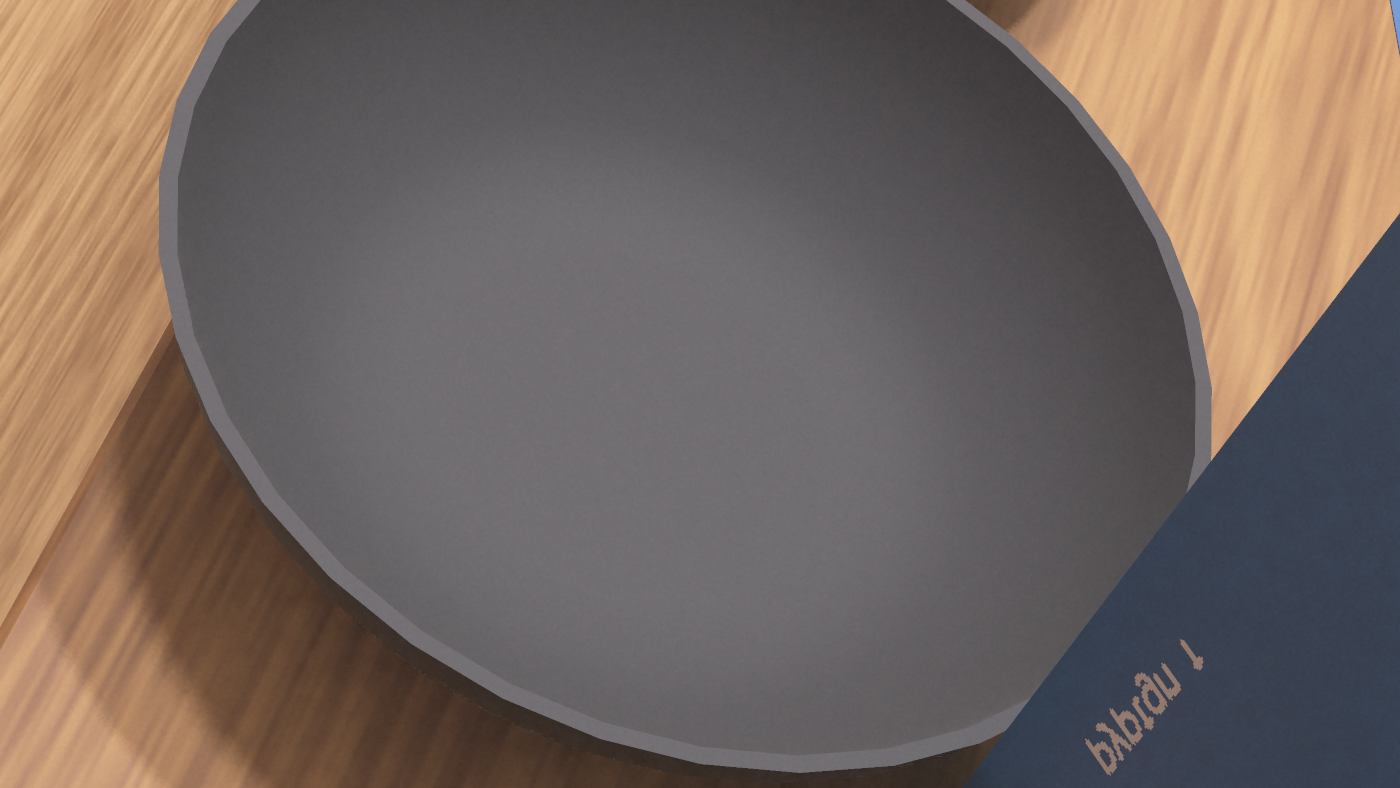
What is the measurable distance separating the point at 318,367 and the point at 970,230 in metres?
0.125

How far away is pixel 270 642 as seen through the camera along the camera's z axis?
0.602m

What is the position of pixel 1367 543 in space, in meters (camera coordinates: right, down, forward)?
(0.088, 0.020, 0.490)

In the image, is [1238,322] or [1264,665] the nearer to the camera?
[1264,665]

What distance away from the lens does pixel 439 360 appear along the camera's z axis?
0.639 metres

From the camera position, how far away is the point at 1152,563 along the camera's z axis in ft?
1.730

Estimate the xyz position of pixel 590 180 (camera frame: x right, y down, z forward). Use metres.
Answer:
(-0.020, -0.039, 0.671)

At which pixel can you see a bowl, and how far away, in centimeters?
[684,358], 65.7 centimeters

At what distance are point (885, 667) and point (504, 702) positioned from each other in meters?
0.089

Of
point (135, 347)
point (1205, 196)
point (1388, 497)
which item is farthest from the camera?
point (135, 347)

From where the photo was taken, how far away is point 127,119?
148.6 cm

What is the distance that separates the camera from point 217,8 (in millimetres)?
1534

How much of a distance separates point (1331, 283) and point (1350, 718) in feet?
0.761

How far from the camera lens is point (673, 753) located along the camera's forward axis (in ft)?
1.832

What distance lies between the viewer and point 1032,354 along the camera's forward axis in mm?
661

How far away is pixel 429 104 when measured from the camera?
656 millimetres

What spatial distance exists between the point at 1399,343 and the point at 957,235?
8.08 inches
